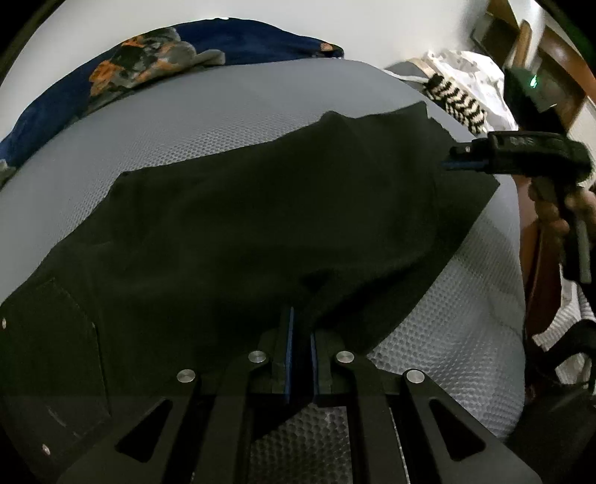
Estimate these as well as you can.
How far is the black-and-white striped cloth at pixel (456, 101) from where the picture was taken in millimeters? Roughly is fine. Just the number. 551
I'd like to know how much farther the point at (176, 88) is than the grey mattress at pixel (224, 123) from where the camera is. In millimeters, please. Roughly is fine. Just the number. 49
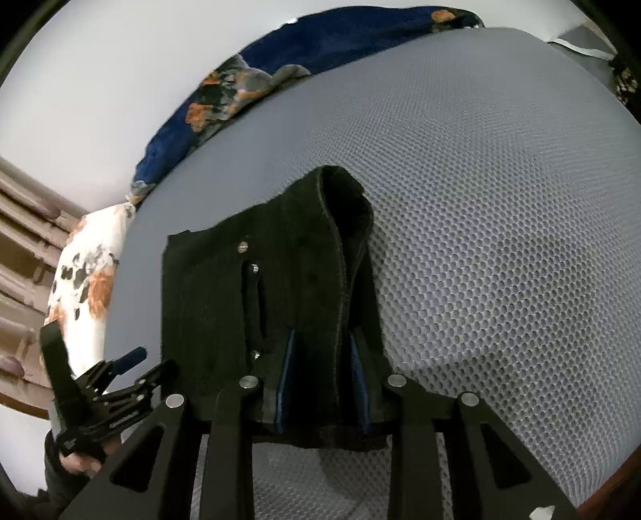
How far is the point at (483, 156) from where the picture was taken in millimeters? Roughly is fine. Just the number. 168
